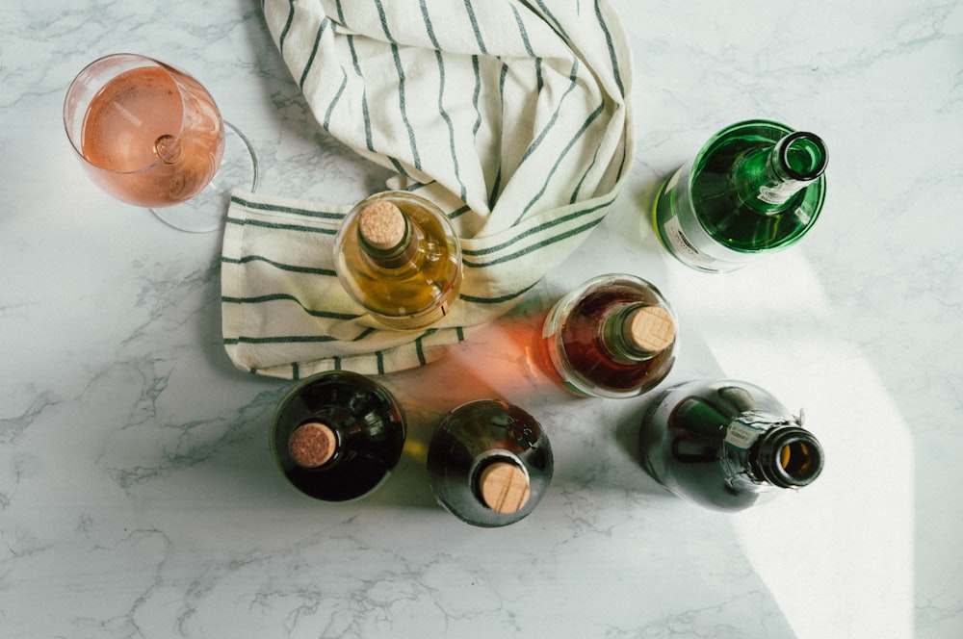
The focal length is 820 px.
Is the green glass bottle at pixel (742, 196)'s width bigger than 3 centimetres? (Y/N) Y
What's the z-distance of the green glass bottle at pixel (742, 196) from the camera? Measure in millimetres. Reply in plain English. The camera sees the green glass bottle at pixel (742, 196) at a depth of 452 millimetres.
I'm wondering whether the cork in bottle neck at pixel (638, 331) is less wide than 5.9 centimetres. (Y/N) Y
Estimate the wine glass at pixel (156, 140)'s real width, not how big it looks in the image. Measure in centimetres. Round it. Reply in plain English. The true width of the wine glass at pixel (156, 140) is 8 centimetres.
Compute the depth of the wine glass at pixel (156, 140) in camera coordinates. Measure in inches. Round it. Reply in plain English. The wine glass at pixel (156, 140) is at a depth of 18 inches.
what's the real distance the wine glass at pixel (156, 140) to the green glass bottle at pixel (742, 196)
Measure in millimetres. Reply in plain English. The actual distance between the wine glass at pixel (156, 140) and the green glass bottle at pixel (742, 196) is close to 328 millimetres.
